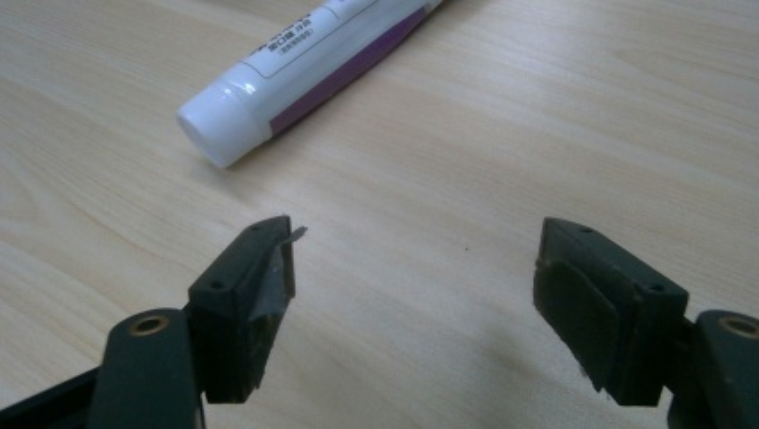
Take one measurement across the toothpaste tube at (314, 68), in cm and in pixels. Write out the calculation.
Actual span ~ 3.1 cm
Edges: (287, 29), (332, 93)
Apparent span = sqrt((332 - 287)**2 + (93 - 29)**2) = 78 px
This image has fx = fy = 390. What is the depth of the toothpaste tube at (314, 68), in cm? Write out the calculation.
Distance from the camera = focal length * actual span / apparent span = 390 * 3.1 / 78 = 15.5 cm
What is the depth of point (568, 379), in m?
0.12
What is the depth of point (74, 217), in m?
0.16
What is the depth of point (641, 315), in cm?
6.4
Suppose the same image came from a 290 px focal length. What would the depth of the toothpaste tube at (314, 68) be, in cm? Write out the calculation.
Distance from the camera = focal length * actual span / apparent span = 290 * 3.1 / 78 = 11.5 cm
